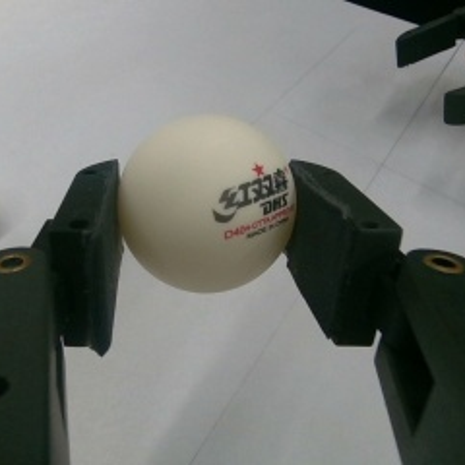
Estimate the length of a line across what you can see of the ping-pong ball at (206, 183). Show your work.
Actual size ≈ 4.4 cm
Endpoints: (206, 115), (206, 291)
Size in the image = 291 - 115 = 176 px
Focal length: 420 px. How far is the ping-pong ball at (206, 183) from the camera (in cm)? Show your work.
Depth = focal length × actual size / size in the image = 420 × 4.4 / 176 = 10.5 cm
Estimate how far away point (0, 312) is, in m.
0.064
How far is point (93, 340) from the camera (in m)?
0.088
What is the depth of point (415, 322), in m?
0.068
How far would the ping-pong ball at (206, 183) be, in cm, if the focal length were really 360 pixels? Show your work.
Depth = focal length × actual size / size in the image = 360 × 4.4 / 176 = 9.0 cm
